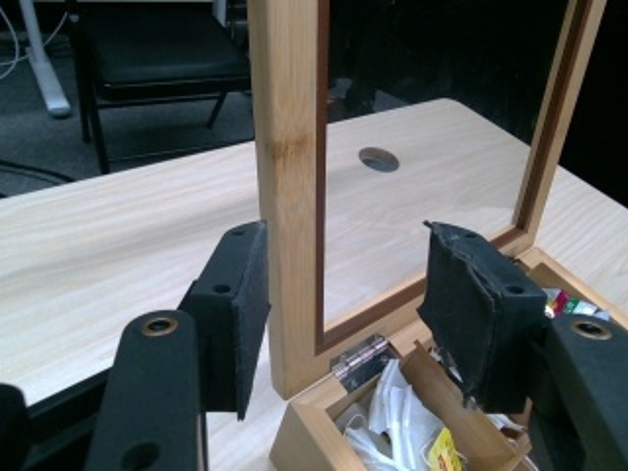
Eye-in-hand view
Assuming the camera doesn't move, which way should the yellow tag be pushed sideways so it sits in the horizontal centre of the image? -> left
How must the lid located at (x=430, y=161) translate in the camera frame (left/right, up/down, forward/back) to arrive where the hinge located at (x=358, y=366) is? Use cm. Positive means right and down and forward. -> [-4, +10, +1]
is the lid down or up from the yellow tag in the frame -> up
